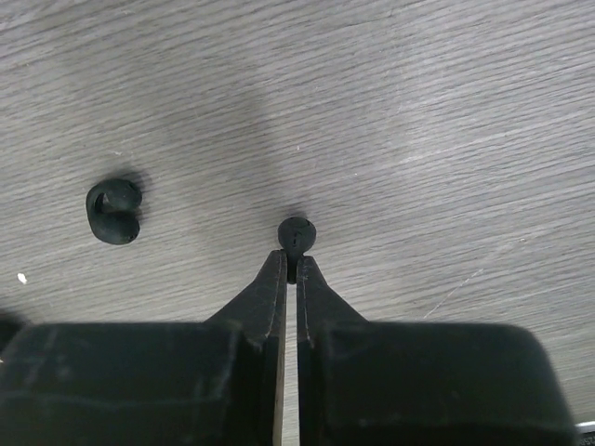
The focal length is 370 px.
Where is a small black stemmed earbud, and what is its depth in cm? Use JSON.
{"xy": [114, 200], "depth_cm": 13.8}
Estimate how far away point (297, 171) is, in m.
0.147
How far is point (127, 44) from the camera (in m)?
0.124
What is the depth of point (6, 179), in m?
0.144
